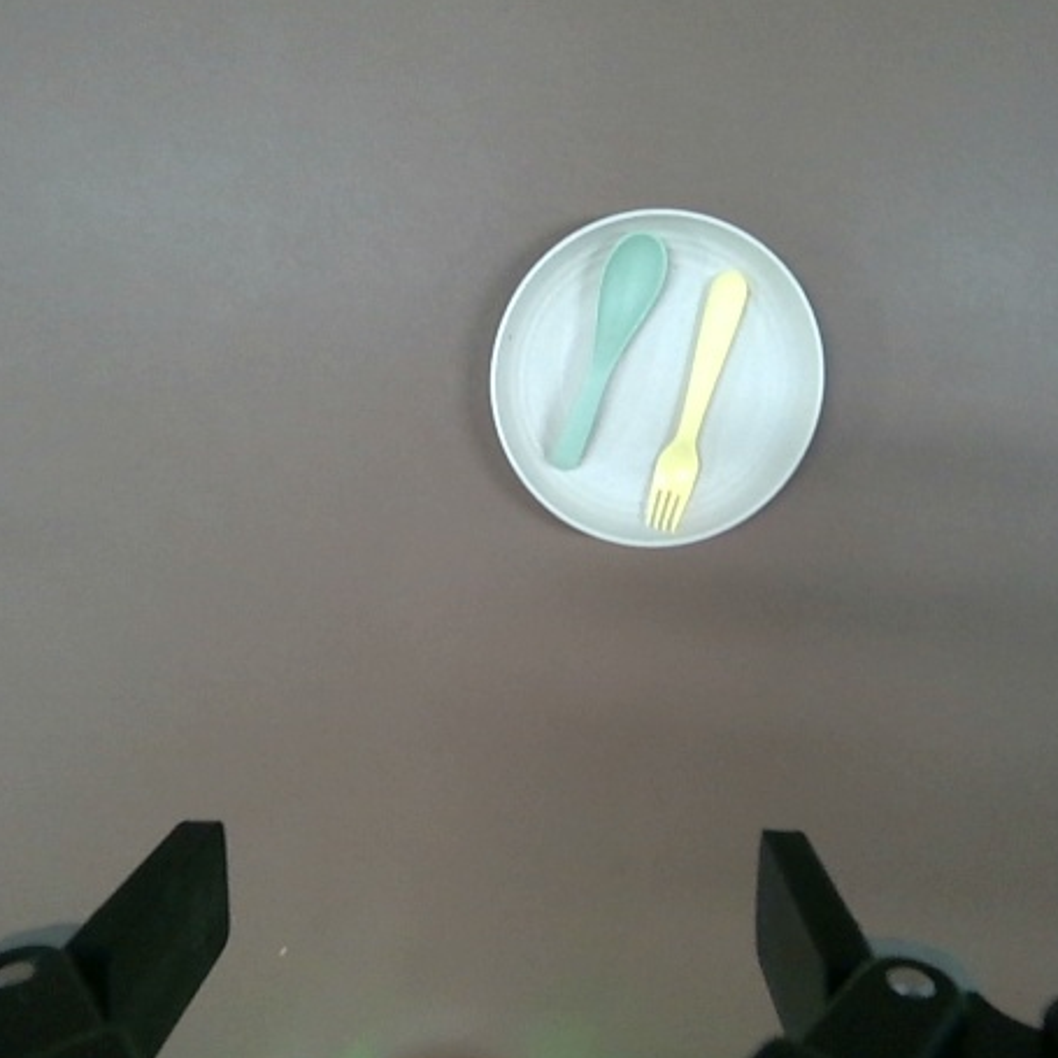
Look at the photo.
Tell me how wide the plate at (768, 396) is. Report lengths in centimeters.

20.1 centimeters

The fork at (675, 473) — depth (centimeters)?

56.4 centimeters

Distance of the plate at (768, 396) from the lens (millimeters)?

559 millimeters

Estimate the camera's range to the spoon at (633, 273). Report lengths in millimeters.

530 millimeters

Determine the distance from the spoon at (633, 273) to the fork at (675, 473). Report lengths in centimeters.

12.4 centimeters

